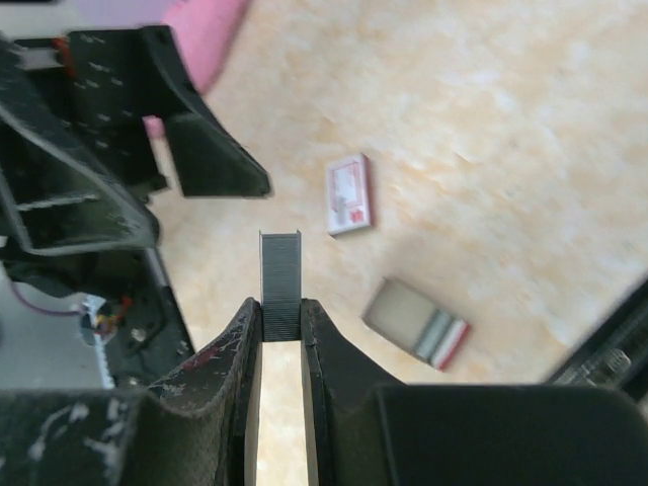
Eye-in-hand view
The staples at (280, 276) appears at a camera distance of 13.9 centimeters.
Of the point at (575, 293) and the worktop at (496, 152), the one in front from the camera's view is the point at (575, 293).
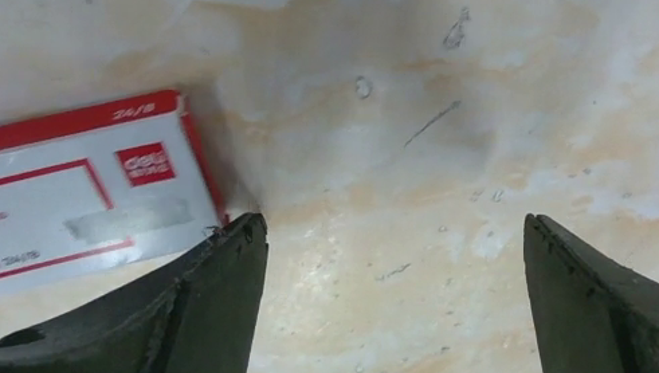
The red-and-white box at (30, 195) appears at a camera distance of 12.9 centimeters.
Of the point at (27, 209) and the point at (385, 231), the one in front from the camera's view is the point at (27, 209).
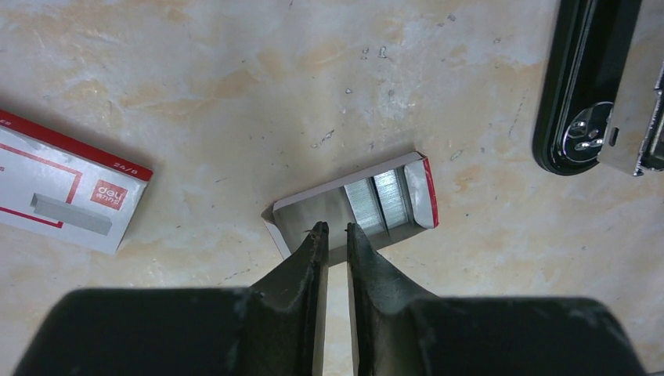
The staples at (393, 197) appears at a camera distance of 15.4 centimeters.
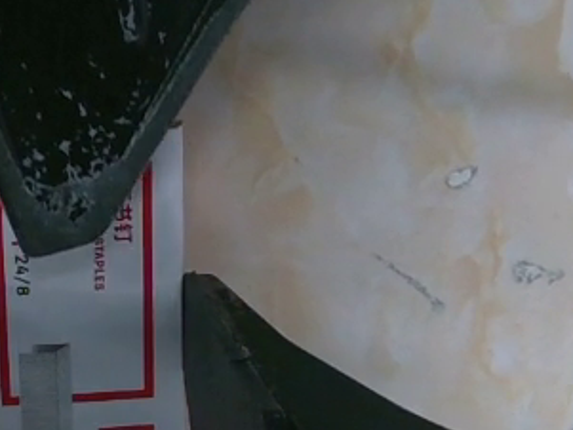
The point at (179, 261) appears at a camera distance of 14.9 centimeters.
